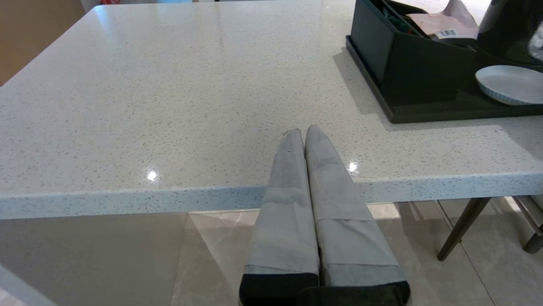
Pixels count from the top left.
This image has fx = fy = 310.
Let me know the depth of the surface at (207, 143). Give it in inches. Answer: 14.2 in
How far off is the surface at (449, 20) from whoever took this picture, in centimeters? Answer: 42.5 cm
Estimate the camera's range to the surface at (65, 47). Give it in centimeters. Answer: 56.4 cm
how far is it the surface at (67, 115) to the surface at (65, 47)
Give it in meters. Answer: 0.238 m
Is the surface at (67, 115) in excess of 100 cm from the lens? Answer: no
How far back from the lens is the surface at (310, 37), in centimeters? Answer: 59.4 cm
